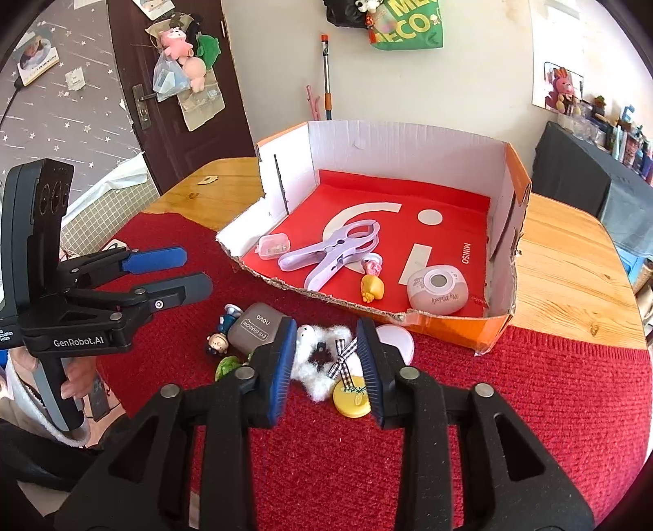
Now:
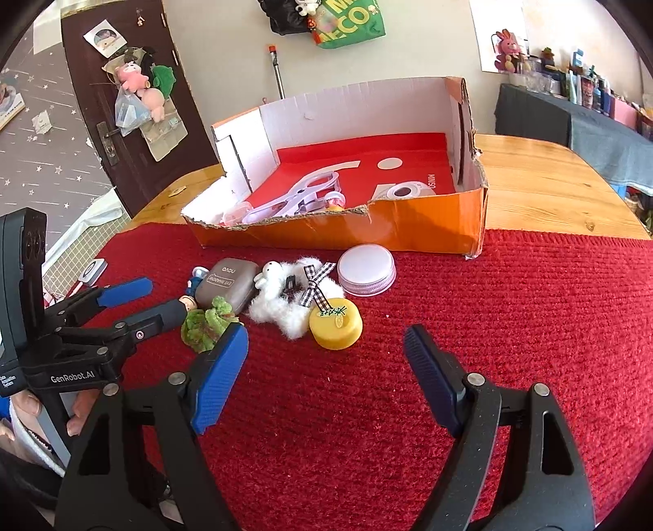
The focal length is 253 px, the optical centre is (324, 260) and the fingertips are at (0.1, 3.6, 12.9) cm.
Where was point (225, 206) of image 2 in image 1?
[261, 229]
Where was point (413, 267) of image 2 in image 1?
[428, 354]
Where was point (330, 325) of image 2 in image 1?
[350, 401]
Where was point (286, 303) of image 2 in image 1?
[315, 371]
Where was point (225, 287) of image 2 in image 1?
[260, 339]
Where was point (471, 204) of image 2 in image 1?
[494, 326]
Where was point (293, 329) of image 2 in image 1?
[318, 394]
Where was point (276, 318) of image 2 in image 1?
[305, 383]
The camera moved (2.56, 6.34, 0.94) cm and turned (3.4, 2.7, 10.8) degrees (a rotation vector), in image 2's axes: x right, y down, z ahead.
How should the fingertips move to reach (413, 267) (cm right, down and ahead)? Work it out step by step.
Match in image 1: (428, 354)
Lens distortion: too large to triangulate
Estimated depth ≈ 16.8 cm
Right of the camera ≈ 6.2 cm
Down from the camera ≈ 0.5 cm
From the fingertips = (right, down, depth) - fingertips = (6.2, 0.5, 16.8) - (0.1, 3.6, 12.9) = (6.1, -3.1, 3.9) cm
Between the fingers? no
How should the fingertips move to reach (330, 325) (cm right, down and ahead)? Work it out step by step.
Match in image 1: (350, 401)
Lens distortion: too large to triangulate
Estimated depth ≈ 13.7 cm
Right of the camera = (x - centre x) * depth / focal length = (330 - 324) * 13.7 / 253 = 0.3 cm
Down from the camera = (y - centre y) * depth / focal length = (325 - 260) * 13.7 / 253 = 3.5 cm
From the fingertips = (right, down, depth) - fingertips = (0.3, 3.5, 13.7) - (0.1, 3.6, 12.9) = (0.2, -0.1, 0.8) cm
Between the fingers? maybe
